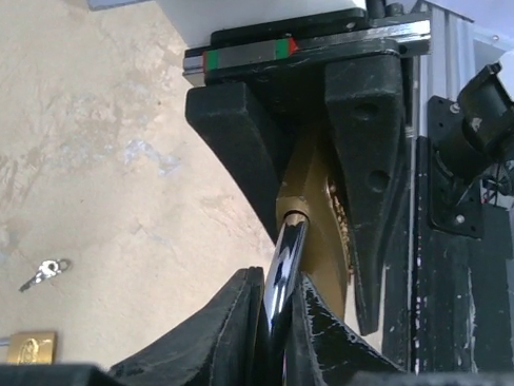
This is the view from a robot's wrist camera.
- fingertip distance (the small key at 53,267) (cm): 31.5
